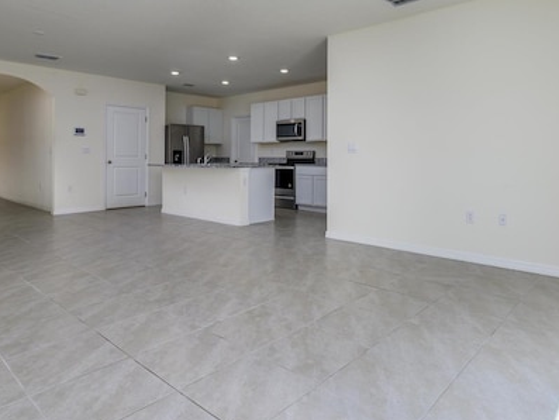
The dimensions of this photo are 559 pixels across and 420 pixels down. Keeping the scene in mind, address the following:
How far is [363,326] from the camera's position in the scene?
243 centimetres

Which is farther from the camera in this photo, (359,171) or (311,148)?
(311,148)

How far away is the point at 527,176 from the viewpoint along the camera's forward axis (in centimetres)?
367

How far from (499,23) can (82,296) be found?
4.31 m

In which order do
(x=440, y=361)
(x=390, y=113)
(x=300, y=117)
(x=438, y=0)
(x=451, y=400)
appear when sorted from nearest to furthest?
(x=451, y=400) → (x=440, y=361) → (x=438, y=0) → (x=390, y=113) → (x=300, y=117)

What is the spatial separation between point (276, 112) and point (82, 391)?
23.0 ft

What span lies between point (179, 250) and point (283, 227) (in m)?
1.94

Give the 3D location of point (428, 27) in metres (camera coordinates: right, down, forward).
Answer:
(1.55, -1.91, 4.05)

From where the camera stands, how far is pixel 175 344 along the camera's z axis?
214 cm

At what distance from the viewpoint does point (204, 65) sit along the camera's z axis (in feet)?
20.5

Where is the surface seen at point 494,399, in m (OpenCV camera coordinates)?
(0.90, 0.79, 1.75)

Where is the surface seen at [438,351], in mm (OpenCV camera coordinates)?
(827, 734, 2149)

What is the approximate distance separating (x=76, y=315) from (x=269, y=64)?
494 cm

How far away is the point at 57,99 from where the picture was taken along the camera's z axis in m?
6.47

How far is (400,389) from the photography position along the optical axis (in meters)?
1.80

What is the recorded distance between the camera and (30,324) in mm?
2321

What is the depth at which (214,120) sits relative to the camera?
31.2ft

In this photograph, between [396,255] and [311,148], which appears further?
[311,148]

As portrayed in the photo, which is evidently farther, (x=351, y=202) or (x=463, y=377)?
(x=351, y=202)

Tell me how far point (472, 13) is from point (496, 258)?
93.6 inches

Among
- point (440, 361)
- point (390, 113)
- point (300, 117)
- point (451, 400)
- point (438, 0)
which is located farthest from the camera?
point (300, 117)

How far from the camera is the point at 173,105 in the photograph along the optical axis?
902cm

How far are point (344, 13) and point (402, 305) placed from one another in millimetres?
3010
